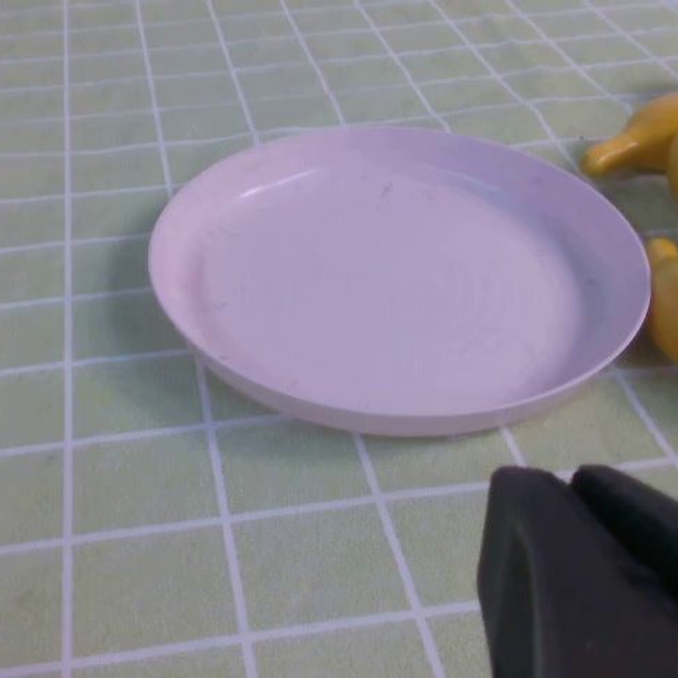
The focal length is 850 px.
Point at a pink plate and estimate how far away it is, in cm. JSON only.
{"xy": [403, 276], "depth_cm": 33.6}
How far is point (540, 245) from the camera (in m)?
0.342
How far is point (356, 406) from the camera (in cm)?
28.8
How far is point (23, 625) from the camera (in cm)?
23.3
